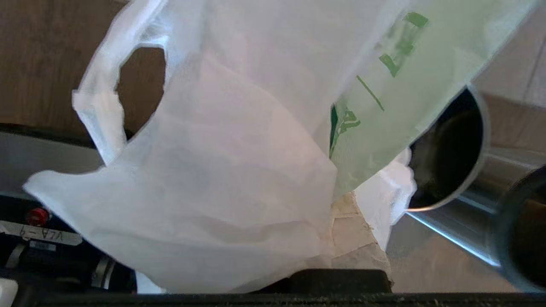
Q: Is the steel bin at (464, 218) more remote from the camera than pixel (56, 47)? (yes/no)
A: no
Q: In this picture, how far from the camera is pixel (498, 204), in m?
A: Somewhere near 0.391 meters.
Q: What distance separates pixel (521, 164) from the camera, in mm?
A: Looks like 407 millimeters.
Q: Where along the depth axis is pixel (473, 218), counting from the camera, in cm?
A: 43.0 centimeters from the camera.
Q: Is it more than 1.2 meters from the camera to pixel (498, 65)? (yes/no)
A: no
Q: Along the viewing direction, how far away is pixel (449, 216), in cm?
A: Roughly 48.3 centimeters.
